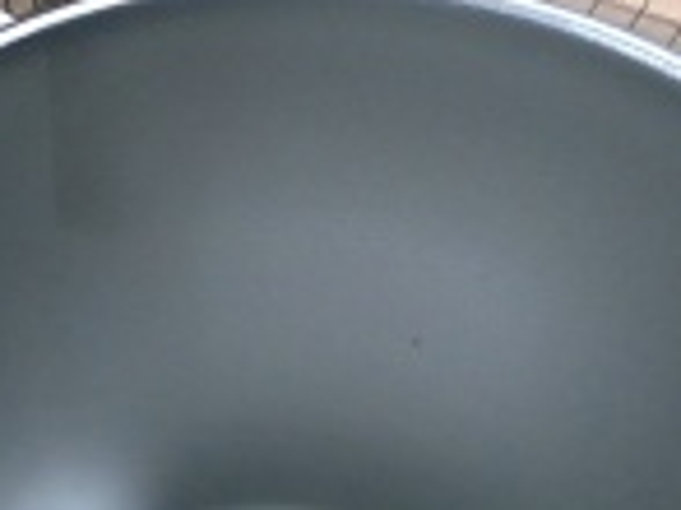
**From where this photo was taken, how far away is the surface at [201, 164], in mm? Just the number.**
97

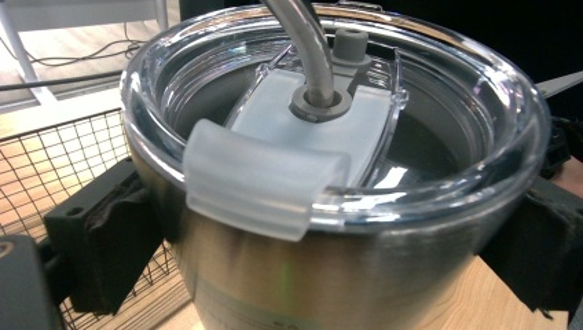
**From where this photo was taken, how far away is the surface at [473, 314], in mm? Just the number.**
258

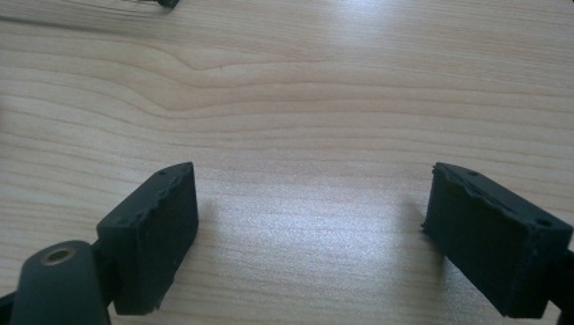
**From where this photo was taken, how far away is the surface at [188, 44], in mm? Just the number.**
148

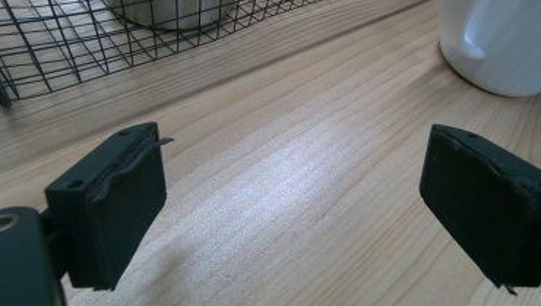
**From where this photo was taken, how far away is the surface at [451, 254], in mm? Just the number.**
144

